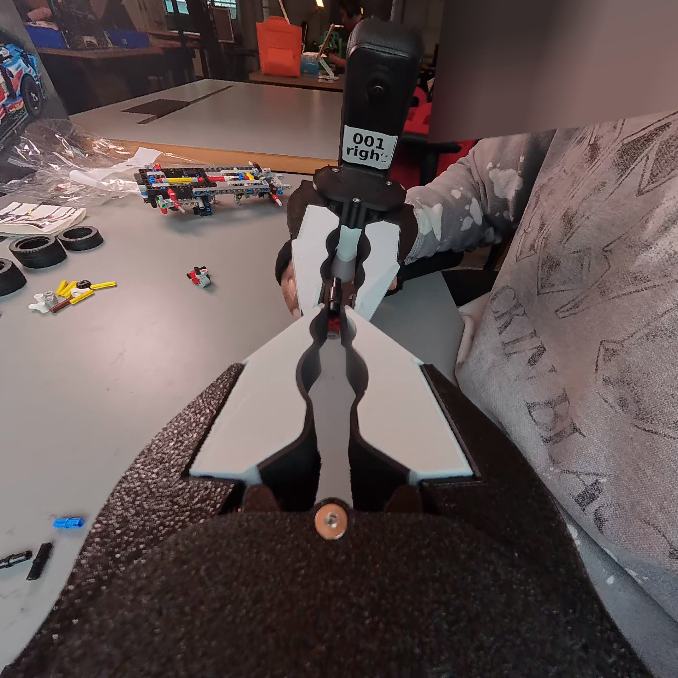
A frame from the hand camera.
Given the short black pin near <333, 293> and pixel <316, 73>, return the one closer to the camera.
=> The short black pin near <333, 293> is closer to the camera.
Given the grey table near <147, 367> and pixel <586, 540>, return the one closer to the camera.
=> Pixel <586, 540> is closer to the camera.
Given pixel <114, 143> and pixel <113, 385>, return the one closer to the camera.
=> Pixel <113, 385> is closer to the camera.
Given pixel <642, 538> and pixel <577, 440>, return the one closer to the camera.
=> Pixel <642, 538> is closer to the camera.
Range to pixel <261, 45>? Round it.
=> 206 cm or so.
